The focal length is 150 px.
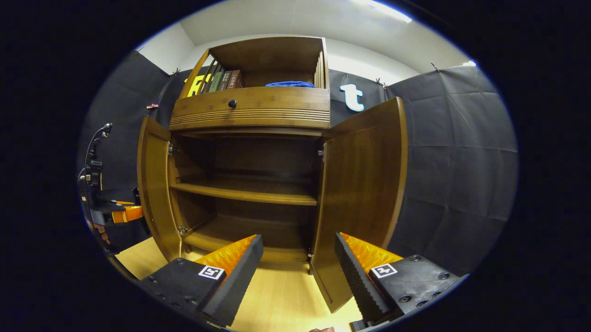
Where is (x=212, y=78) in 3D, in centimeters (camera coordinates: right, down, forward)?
(-44.5, -54.1, 57.9)

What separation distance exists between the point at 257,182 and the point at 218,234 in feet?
1.127

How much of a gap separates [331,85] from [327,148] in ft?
3.021

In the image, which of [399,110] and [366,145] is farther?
[366,145]

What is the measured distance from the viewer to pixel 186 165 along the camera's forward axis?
494 millimetres

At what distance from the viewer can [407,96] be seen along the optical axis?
766 mm

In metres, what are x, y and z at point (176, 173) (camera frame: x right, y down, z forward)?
(-0.446, 0.029, 0.426)

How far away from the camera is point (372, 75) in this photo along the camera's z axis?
1.017 meters

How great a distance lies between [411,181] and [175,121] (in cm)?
128.8

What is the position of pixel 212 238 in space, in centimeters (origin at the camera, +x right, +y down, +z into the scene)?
(-36.5, 35.8, 50.4)

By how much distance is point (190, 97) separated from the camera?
15.00 inches

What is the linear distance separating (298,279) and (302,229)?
1.058 feet

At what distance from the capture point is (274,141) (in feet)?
2.395

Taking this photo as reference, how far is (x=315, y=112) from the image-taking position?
1.298ft

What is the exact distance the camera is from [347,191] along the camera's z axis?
10.16 inches

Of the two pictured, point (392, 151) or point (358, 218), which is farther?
point (358, 218)

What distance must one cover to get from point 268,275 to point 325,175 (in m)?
0.502

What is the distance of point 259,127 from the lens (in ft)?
1.330

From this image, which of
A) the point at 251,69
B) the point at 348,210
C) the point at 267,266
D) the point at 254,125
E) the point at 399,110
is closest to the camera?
the point at 399,110

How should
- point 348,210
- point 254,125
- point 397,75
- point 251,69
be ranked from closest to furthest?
1. point 348,210
2. point 254,125
3. point 251,69
4. point 397,75

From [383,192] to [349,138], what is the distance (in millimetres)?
139

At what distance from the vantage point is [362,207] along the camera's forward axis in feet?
0.651

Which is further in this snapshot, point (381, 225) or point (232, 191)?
point (232, 191)
